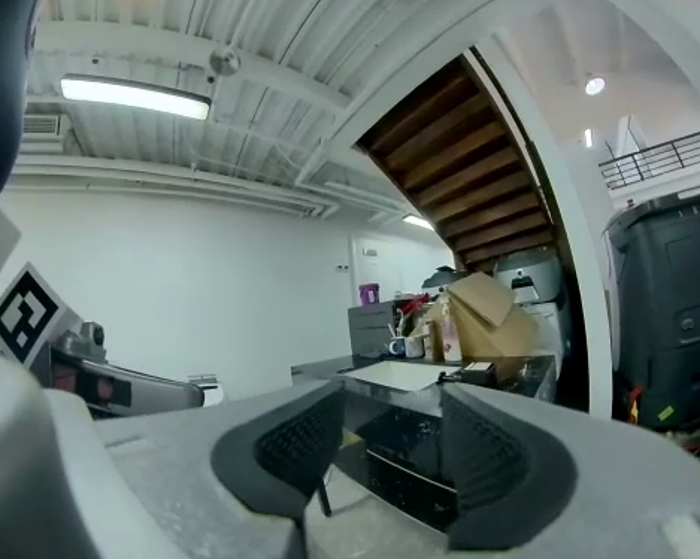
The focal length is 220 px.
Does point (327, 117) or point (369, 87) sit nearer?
point (369, 87)

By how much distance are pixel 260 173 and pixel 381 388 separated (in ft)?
9.389

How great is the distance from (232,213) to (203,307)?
3.773 ft

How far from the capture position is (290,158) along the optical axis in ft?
7.892

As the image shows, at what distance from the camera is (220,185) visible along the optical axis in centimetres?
227.6

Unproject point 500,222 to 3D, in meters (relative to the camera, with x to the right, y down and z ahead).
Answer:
(1.700, -0.658, 2.167)

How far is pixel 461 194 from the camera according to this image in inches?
84.52

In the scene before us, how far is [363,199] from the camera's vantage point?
294.8 centimetres

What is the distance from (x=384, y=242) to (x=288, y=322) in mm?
2135

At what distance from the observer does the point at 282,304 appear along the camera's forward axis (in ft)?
9.093

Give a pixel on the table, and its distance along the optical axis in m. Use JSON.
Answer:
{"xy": [396, 419], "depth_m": 0.484}

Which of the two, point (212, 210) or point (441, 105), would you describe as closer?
point (441, 105)

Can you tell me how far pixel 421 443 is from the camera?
16.51 inches

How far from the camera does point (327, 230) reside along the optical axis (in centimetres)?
333.1

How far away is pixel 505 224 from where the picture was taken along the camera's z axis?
2158 mm

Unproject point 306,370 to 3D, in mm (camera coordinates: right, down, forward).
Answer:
(-197, 397, 965)

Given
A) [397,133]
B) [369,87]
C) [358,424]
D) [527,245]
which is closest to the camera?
[358,424]

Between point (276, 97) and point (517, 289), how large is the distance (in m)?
2.537
